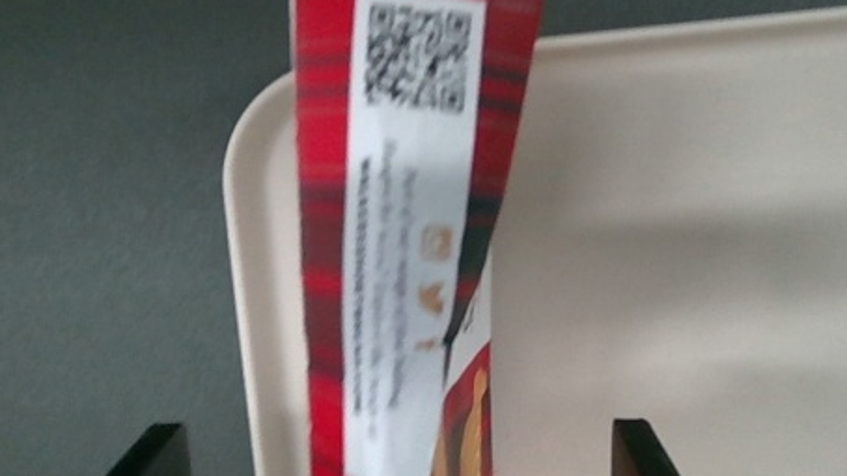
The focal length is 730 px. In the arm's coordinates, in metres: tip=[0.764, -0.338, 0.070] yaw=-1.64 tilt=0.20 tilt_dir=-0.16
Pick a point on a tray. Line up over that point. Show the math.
Tray: at (778, 299)
Spot straight below the gripper: (395, 426)
Offset right in the image: about 0.118 m
Offset up in the image: about 0.020 m
Image right, in the arm's axes = (cos(yaw), sin(yaw)) = (cos(-1.64), sin(-1.64)) = (-0.069, -0.998)
Image up, in the arm's axes = (-sin(yaw), cos(yaw)) = (0.998, -0.069)
Move = offset right * image right + offset up * image up = 0.118 * (-0.069, -0.998) + 0.020 * (0.998, -0.069) = (0.012, -0.119) m
Goal = tip + move = (0.764, -0.338) + (0.012, -0.119) = (0.776, -0.457) m
Distance to move = sqrt(0.012^2 + (-0.119)^2) = 0.120 m
Lined up before moving (within 0.02 m)? 0.120 >= 0.02, so no
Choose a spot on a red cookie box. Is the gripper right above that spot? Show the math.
Red cookie box: at (396, 299)
Spot straight below the gripper: (395, 426)
Offset right in the image: about 0.004 m
Offset up in the image: about 0.035 m
Image right, in the arm's axes = (cos(yaw), sin(yaw)) = (cos(-1.64), sin(-1.64)) = (-0.069, -0.998)
Image up, in the arm's axes = (-sin(yaw), cos(yaw)) = (0.998, -0.069)
Move = offset right * image right + offset up * image up = 0.004 * (-0.069, -0.998) + 0.035 * (0.998, -0.069) = (0.035, -0.006) m
Goal = tip + move = (0.764, -0.338) + (0.035, -0.006) = (0.799, -0.344) m
Distance to move = sqrt(0.035^2 + (-0.006)^2) = 0.036 m
Lined up (within 0.02 m)? 0.036 >= 0.02, so no
